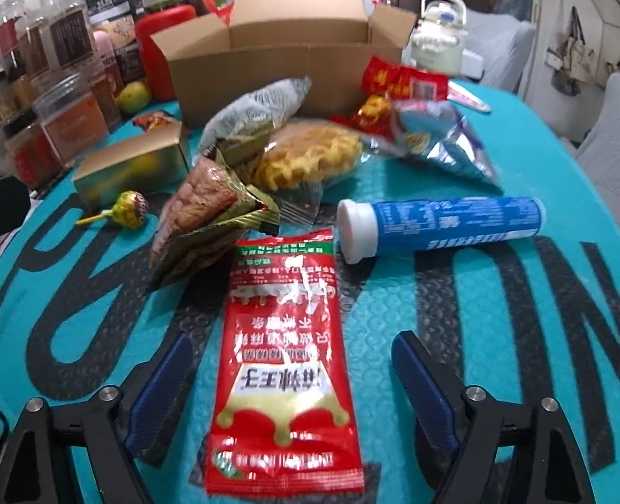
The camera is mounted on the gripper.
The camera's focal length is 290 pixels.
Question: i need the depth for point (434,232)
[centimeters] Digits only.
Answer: 14.0

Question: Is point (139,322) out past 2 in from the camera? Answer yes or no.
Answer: yes

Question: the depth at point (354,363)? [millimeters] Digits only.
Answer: 119

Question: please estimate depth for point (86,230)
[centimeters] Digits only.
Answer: 18.2

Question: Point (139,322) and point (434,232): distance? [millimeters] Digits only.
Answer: 162

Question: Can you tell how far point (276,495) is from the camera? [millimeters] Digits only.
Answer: 79

